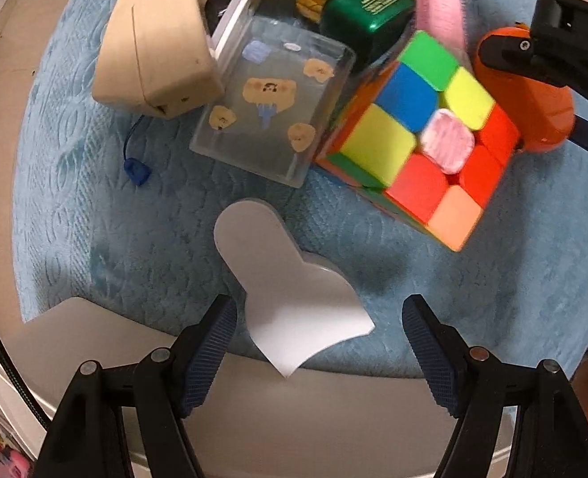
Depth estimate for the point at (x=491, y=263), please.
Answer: 13.6 cm, roughly.
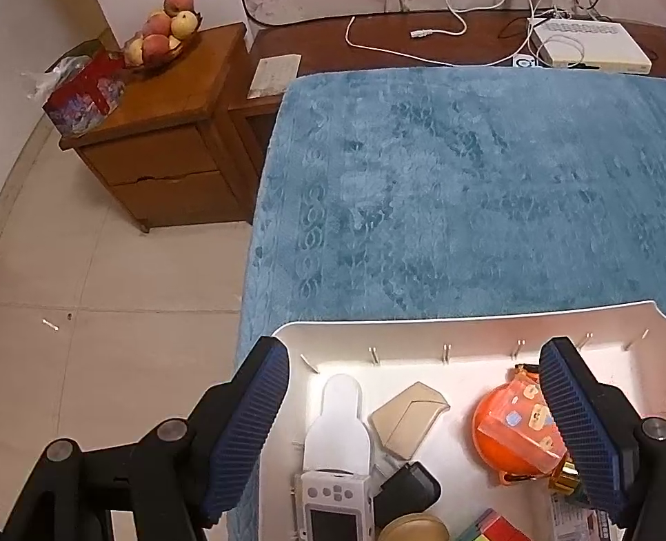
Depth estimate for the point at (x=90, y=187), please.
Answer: 152.9 cm, roughly.
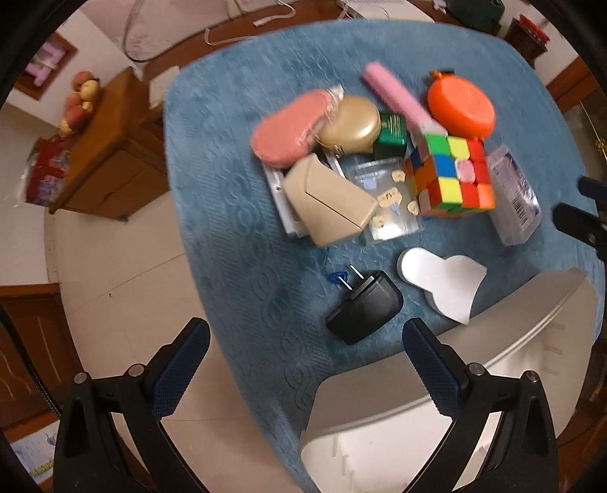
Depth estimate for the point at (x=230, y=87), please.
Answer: 20.0 cm, roughly.
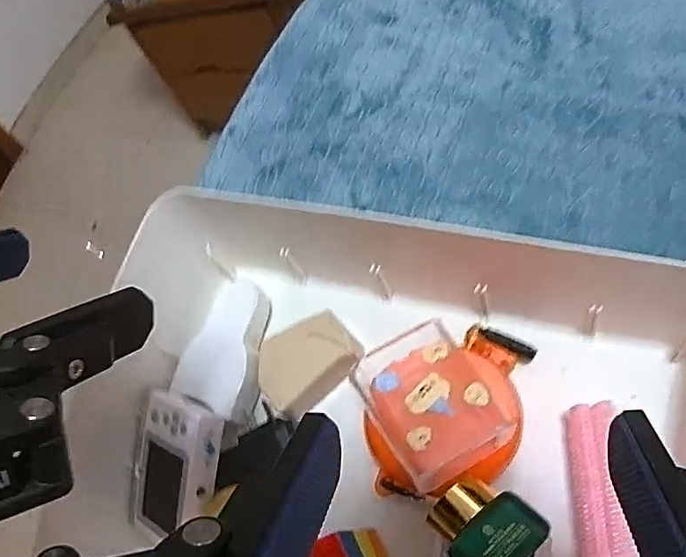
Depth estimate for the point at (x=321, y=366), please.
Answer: 28.9 cm, roughly.
